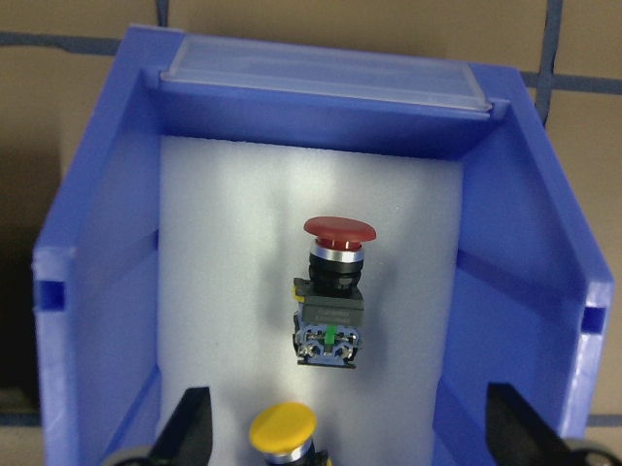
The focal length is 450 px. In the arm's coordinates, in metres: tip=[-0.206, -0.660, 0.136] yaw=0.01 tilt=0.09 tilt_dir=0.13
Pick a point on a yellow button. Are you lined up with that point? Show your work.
Yellow button: pixel (286, 424)
Going straight down, the gripper lands at: (324, 331)
Offset right in the image ~ -0.021 m
Offset up in the image ~ -0.061 m
Image right, in the arm's axes = (cos(yaw), sin(yaw)) = (cos(0.01), sin(0.01)) = (1.000, 0.010)
Image up, in the arm's axes = (-sin(yaw), cos(yaw)) = (-0.010, 1.000)
Move = offset right * image right + offset up * image up = -0.021 * (1.000, 0.010) + (-0.061) * (-0.010, 1.000) = (-0.020, -0.061) m
Goal = tip + move = (-0.206, -0.660) + (-0.020, -0.061) = (-0.226, -0.721) m
Length of the move = sqrt((-0.020)**2 + (-0.061)**2) = 0.064 m
Lined up (within 0.02 m)? 0.064 >= 0.02, so no
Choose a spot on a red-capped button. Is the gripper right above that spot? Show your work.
Red-capped button: pixel (340, 233)
Going straight down, the gripper lands at: (324, 331)
Offset right in the image ~ 0.009 m
Offset up in the image ~ 0.051 m
Image right, in the arm's axes = (cos(yaw), sin(yaw)) = (cos(0.01), sin(0.01)) = (1.000, 0.010)
Image up, in the arm's axes = (-sin(yaw), cos(yaw)) = (-0.010, 1.000)
Move = offset right * image right + offset up * image up = 0.009 * (1.000, 0.010) + 0.051 * (-0.010, 1.000) = (0.008, 0.051) m
Goal = tip + move = (-0.206, -0.660) + (0.008, 0.051) = (-0.198, -0.609) m
Length of the move = sqrt(0.008**2 + 0.051**2) = 0.052 m
Lined up (within 0.02 m)? 0.052 >= 0.02, so no
